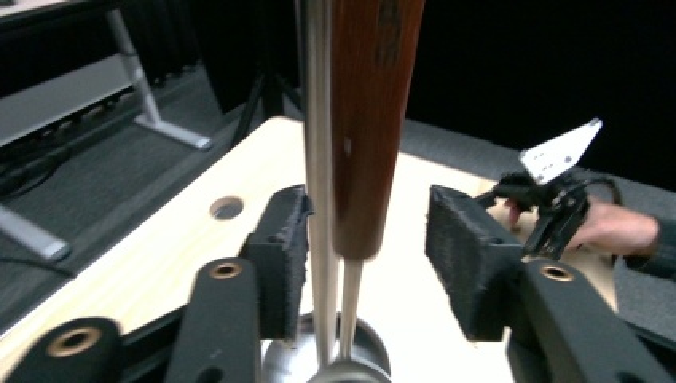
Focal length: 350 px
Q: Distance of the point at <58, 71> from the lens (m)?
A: 1.402
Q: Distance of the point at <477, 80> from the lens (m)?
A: 1.248
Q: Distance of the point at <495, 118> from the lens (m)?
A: 1.298
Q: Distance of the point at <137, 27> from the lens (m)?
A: 1.849
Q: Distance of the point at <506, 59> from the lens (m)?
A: 1.162
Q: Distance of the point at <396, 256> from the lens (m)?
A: 0.463
